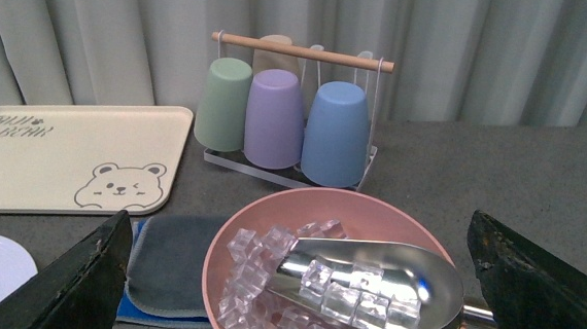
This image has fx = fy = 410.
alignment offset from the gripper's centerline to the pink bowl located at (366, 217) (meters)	right: 0.096, down: 0.202
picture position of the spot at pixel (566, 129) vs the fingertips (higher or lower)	higher
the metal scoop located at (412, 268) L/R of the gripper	right
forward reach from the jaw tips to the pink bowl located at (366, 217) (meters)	0.225
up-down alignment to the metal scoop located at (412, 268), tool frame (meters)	down: 0.182
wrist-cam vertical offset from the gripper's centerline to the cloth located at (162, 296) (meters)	down: 0.271
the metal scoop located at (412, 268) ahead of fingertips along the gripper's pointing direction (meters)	0.144
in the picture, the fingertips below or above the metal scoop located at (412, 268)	above
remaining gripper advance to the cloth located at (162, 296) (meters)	0.187
